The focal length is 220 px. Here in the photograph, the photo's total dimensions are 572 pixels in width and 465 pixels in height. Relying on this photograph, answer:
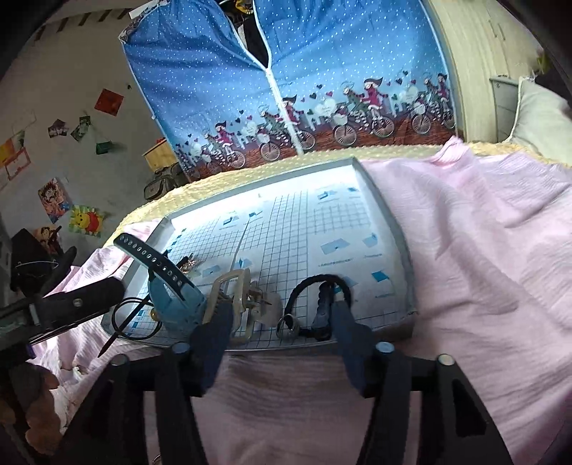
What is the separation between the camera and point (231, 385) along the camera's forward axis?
4.91 inches

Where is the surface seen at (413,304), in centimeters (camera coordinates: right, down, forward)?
(7.5, 3.2, 10.7)

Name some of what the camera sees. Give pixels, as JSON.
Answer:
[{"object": "small silver ring", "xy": [289, 326]}, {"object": "black braided cord bracelet", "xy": [308, 280]}]

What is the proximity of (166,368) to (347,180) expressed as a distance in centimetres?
29.5

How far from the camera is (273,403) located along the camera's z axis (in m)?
0.110

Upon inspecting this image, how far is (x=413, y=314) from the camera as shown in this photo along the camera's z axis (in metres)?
0.104

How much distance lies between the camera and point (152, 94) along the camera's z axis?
87.3cm

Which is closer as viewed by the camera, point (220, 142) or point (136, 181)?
point (220, 142)

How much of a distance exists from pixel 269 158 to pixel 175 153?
2.015 feet

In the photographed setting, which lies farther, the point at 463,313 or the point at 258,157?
the point at 258,157

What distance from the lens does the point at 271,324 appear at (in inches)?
6.54

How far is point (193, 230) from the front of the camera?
0.345 m

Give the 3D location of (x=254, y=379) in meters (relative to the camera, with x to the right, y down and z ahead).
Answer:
(-0.019, 0.087, 0.128)

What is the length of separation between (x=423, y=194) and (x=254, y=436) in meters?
0.262

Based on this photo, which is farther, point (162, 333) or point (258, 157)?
point (258, 157)

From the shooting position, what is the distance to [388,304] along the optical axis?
0.482 feet

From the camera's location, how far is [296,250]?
224mm

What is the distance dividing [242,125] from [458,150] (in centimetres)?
95.1
